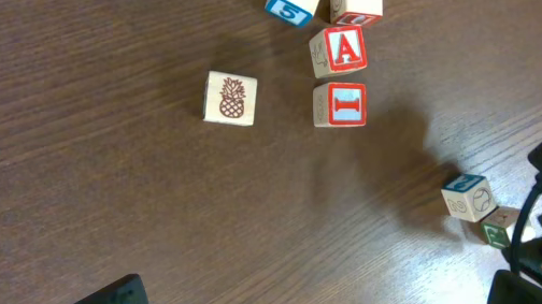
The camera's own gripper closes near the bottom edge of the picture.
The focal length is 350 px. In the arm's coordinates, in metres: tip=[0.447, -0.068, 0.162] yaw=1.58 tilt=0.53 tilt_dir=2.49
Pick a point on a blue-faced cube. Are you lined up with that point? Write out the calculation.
Blue-faced cube: at (468, 198)
Spot straight below the gripper: (238, 203)
Error right in the picture ≈ 0.187 m
Error up in the picture ≈ 0.001 m
Picture right, in the arm's axes = (cos(yaw), sin(yaw)) = (cos(1.58), sin(1.58)) = (-0.009, 1.000)
Picture up, in the arm's axes = (-sin(yaw), cos(yaw)) = (-1.000, -0.009)
Move = error right · picture right + error up · picture up = 0.187 · (-0.009, 1.000) + 0.001 · (-1.000, -0.009) = (-0.003, 0.187) m
Target = tip + move = (0.447, -0.068) + (-0.003, 0.187) = (0.444, 0.119) m
Distance to move = √((-0.003)² + 0.187²) = 0.187 m
Lined up (within 0.02 m)? 0.187 ≥ 0.02, so no
